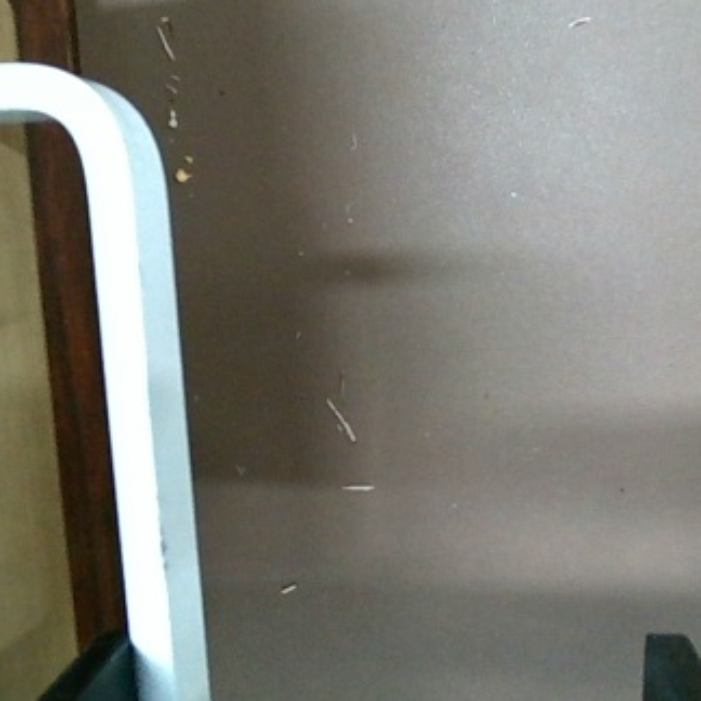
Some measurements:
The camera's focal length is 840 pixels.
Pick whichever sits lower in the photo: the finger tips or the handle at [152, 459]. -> In the photo, the finger tips appear lower than the handle at [152, 459].
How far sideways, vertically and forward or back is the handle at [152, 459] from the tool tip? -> The move is 0.037 metres to the left, 0.045 metres up and 0.027 metres back.
